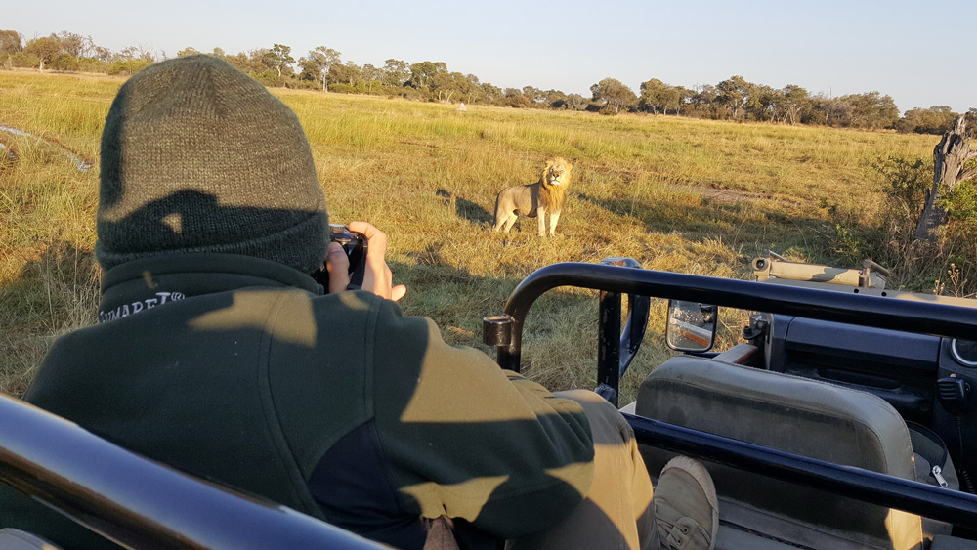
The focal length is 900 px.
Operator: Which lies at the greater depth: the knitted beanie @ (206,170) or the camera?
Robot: The camera.
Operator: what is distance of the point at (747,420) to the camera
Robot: About 1.35 m.
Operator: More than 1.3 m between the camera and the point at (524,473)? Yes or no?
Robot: No.
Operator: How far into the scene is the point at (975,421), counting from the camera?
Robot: About 1.55 m.
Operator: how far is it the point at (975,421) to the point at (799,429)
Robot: About 0.46 m.
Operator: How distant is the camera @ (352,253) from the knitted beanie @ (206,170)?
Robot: About 0.27 m.
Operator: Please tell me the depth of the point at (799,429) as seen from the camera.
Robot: About 1.30 m.
